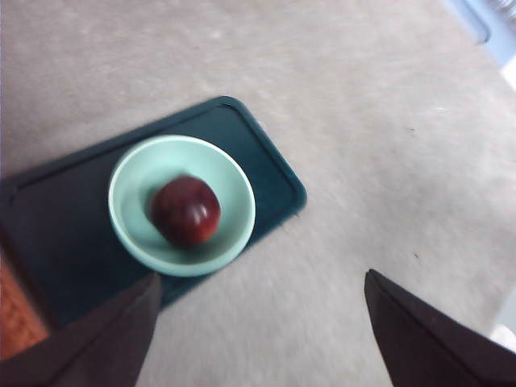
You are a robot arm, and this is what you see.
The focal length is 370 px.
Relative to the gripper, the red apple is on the left.
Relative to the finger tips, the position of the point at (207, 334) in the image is lower.
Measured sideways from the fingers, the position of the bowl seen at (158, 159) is 9.8 cm left.
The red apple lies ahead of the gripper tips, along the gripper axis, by 17.7 cm.
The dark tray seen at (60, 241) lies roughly 25.5 cm from the fingertips.
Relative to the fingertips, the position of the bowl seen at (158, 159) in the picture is higher.
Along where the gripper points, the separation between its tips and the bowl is 21.9 cm.
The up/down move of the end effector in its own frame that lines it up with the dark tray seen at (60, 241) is 7.5 cm down.
